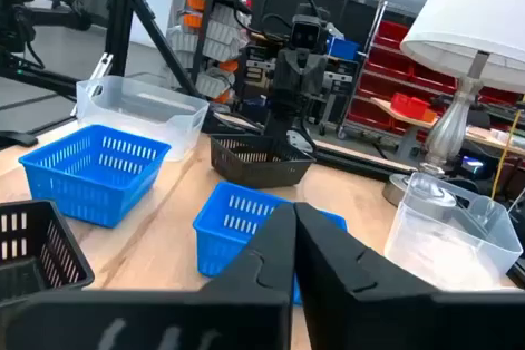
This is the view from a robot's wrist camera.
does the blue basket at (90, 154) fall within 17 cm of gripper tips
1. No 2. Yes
1.

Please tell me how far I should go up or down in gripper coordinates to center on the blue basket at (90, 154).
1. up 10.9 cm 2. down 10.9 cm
2.

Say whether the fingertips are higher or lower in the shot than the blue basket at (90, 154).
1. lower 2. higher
1.

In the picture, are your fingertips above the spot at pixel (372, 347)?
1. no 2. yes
2.

